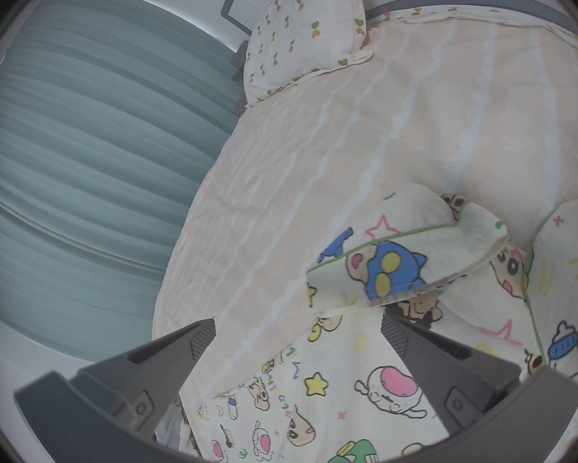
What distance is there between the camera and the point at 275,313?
0.653 feet

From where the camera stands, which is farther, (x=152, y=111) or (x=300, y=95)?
(x=152, y=111)

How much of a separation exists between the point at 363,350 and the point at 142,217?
1.448m

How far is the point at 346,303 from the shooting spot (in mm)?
117

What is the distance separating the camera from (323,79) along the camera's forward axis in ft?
1.049

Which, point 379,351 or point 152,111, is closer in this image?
point 379,351

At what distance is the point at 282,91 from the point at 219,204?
0.419 metres

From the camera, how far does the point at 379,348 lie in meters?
0.099

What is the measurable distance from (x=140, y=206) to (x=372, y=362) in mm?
1438

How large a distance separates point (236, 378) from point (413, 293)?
25.9 centimetres

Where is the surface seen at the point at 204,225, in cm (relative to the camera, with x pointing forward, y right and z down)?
(57.6, -29.0, -2.0)

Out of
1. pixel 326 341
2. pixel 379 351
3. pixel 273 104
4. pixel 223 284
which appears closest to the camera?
pixel 379 351

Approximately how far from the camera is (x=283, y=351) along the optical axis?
0.160 metres

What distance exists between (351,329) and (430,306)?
0.058 m

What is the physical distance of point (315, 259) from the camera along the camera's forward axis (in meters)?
0.183

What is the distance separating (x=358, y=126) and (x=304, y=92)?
26.2 cm

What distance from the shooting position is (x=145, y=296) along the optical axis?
1.224 m

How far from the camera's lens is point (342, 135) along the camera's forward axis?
21.5 centimetres

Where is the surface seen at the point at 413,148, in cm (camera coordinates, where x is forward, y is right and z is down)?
(13.4, 11.6, -7.8)

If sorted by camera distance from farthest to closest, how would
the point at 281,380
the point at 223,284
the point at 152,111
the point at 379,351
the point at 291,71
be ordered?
the point at 152,111 → the point at 291,71 → the point at 223,284 → the point at 281,380 → the point at 379,351

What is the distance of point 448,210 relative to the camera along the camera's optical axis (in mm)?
86

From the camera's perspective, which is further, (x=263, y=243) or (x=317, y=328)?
(x=263, y=243)

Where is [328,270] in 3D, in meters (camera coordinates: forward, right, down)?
(0.131, 0.030, 0.030)
